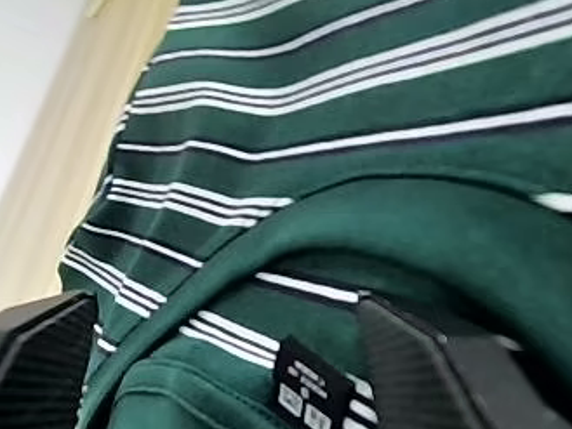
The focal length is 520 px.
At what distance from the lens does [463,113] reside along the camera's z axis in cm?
11.5

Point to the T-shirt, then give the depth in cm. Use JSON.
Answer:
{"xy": [435, 56], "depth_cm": 13.4}

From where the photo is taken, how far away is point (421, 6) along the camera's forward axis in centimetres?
14.7

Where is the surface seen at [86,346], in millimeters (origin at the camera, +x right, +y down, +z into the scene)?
(-36, 24, 91)

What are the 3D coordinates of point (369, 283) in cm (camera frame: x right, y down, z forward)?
(1.7, 1.5, 11.2)

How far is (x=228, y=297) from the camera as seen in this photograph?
0.149 metres

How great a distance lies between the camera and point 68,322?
81mm

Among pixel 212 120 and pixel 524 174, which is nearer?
pixel 524 174

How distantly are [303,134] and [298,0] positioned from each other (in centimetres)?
6.6

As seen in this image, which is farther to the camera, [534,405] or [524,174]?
[524,174]

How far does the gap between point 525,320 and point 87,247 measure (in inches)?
9.03

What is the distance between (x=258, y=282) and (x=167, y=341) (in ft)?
0.131

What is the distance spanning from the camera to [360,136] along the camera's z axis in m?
0.138

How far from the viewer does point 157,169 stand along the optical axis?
0.765 ft

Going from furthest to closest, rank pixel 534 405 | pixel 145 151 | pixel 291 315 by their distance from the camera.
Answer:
pixel 145 151
pixel 291 315
pixel 534 405

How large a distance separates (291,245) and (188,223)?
0.239 feet

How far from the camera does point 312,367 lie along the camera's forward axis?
117mm

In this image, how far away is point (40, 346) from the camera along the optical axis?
0.071 meters
